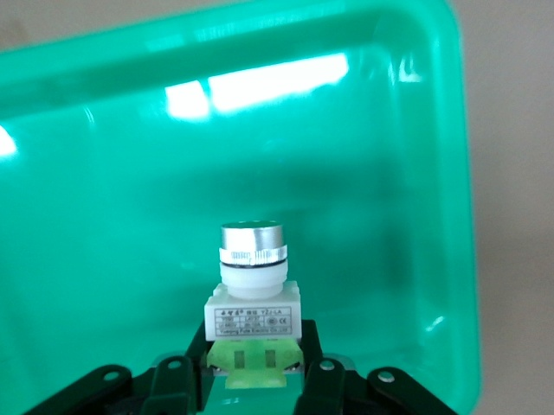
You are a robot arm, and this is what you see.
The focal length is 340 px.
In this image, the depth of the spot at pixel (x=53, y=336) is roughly 23.3 centimetres.
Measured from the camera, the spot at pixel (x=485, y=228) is 20.6 centimetres away.
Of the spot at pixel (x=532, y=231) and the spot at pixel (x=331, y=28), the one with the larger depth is the spot at pixel (x=532, y=231).
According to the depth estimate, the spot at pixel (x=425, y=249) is 20.2 centimetres from the camera.
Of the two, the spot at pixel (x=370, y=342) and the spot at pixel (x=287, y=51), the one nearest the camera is the spot at pixel (x=287, y=51).
